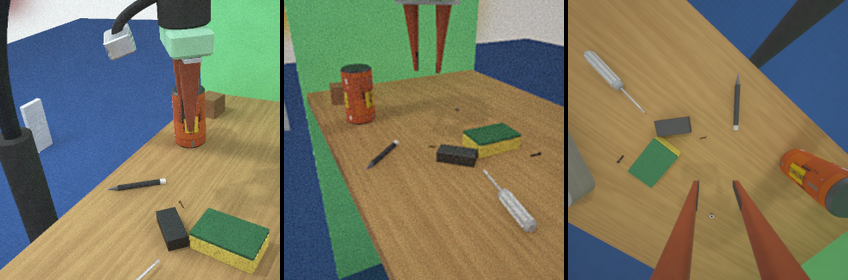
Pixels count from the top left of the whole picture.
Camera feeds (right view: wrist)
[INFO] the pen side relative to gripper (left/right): Right
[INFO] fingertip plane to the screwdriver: 5.0 inches
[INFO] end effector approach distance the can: 1.6 inches
